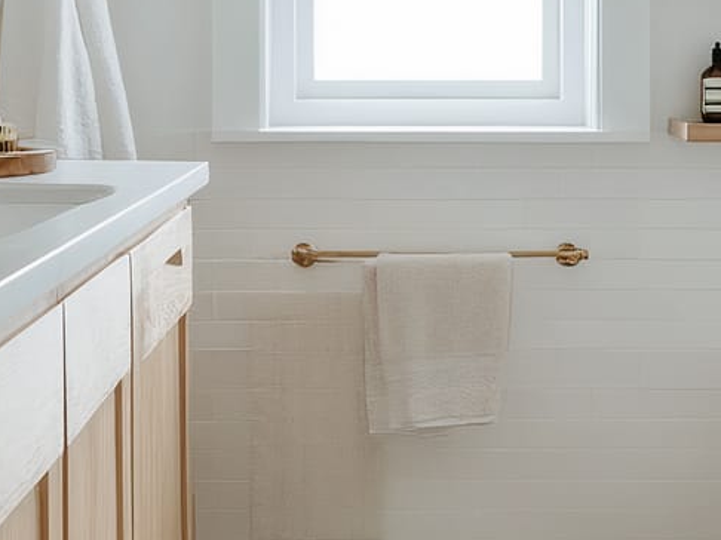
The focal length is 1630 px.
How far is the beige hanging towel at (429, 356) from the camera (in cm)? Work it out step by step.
Edge pixels: (434, 255), (434, 431)
Physical size ≈ 32.9 cm
Apparent size = 431 - 255 = 176 px
Depth = focal length · physical size / apparent size = 1630 · 32.9 / 176 = 304.7 cm
